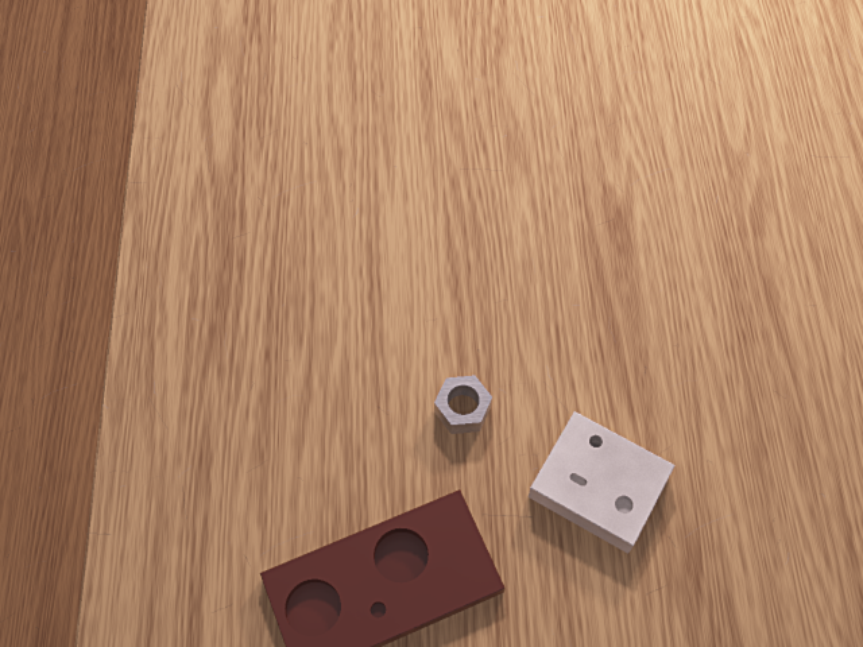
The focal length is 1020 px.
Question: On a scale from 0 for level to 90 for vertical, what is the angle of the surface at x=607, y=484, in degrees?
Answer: 0°

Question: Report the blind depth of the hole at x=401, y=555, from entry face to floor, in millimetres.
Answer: 9 mm

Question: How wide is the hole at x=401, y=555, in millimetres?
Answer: 33 mm

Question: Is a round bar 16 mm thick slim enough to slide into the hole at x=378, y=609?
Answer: nope

